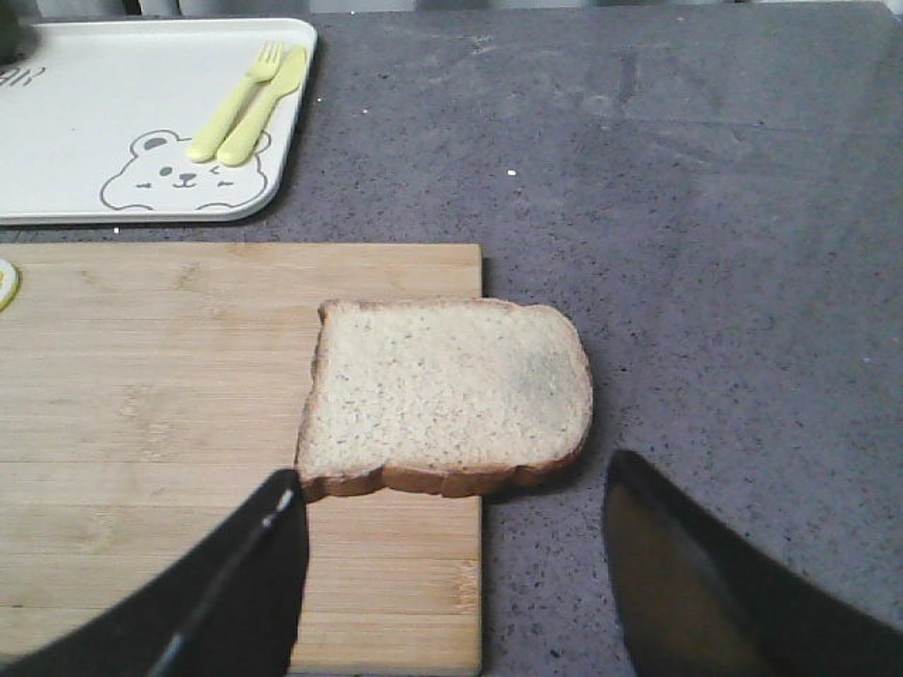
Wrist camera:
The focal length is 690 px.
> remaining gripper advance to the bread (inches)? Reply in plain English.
The bread is 7.9 inches ahead.
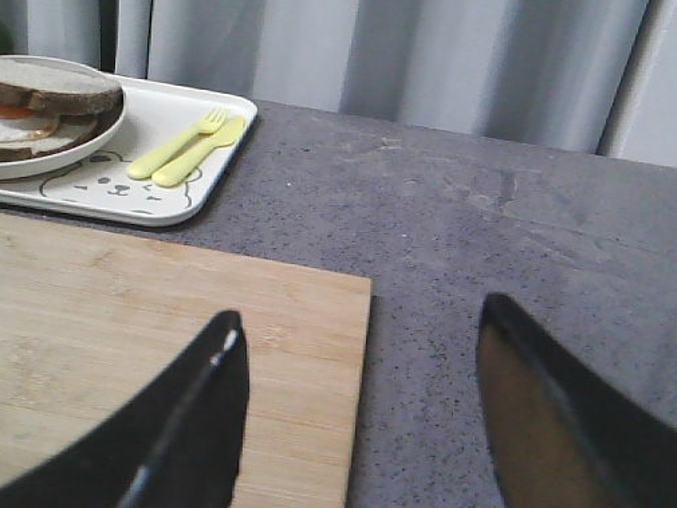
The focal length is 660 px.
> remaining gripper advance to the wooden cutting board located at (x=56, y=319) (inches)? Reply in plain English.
The wooden cutting board is 8.6 inches ahead.
